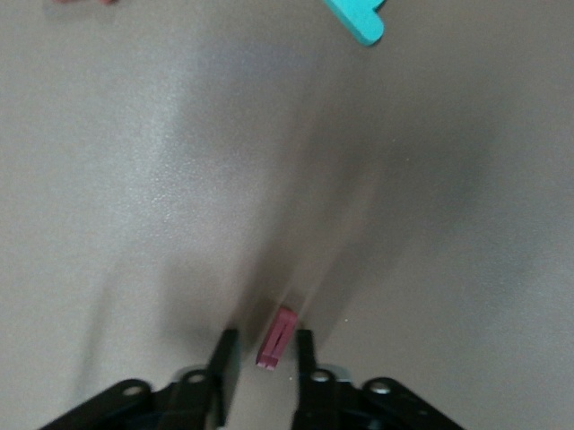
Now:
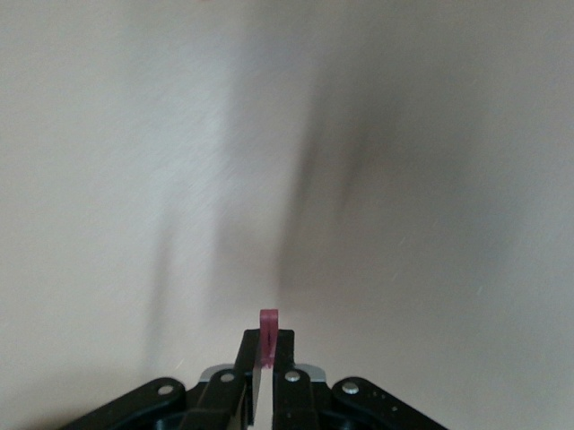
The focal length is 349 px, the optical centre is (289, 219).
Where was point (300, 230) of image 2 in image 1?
[178, 309]
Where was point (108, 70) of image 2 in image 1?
out of view
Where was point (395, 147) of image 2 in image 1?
[306, 222]
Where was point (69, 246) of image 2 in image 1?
out of view
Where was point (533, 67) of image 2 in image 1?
[482, 149]
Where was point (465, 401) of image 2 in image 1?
out of view
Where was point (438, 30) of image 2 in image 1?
[372, 88]
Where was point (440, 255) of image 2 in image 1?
[351, 356]
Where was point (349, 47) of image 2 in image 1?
[258, 91]
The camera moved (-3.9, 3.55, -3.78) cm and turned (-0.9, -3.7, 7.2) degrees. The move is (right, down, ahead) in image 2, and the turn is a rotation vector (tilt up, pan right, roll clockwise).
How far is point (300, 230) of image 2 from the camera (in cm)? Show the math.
Match in image 1: (178, 309)
Lens distortion: small
Without the rotation = (178, 309) rotated by (0.9, 3.7, -7.2) degrees = (214, 313)
Disparity in x = 214 − 300 = -86 px
Pixels from centre = 214 − 289 = -75 px
Depth = (focal length × move right − pixels from centre × move ahead) ÷ disparity = (349 × (-3.9) − (-75) × (-3.78)) ÷ (-86) = (-1361.1 − 283.5) ÷ (-86) = -1644.6 ÷ (-86) = 19.1 cm
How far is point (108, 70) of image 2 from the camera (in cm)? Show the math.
Match in image 1: out of view, so can't triangulate
Depth by eye ≈ 16.9 cm
